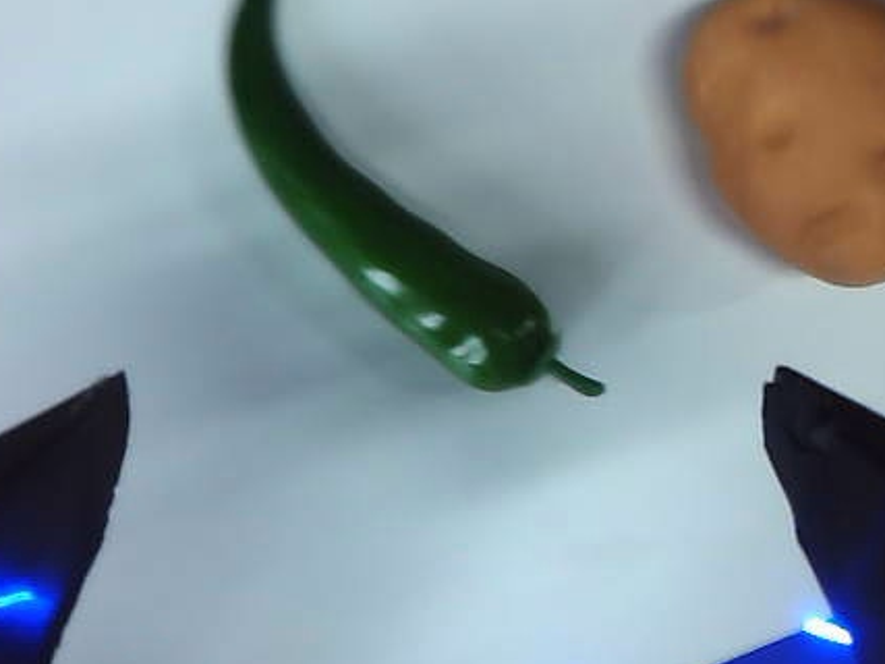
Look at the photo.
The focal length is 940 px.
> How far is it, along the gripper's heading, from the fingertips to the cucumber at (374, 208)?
12.1 cm.
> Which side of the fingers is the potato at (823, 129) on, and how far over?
9.5 cm right.
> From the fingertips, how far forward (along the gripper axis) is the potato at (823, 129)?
11.7 cm.
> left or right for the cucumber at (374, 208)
Left.
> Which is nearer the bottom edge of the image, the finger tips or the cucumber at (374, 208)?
The finger tips.
